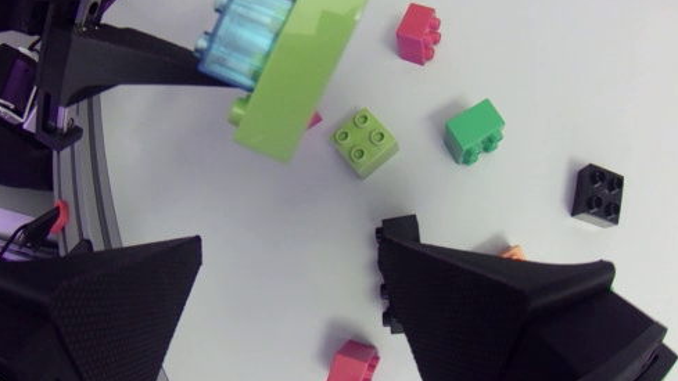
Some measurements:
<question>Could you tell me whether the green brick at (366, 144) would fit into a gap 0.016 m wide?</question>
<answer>No</answer>
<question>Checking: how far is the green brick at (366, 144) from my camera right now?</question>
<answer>About 0.190 m</answer>
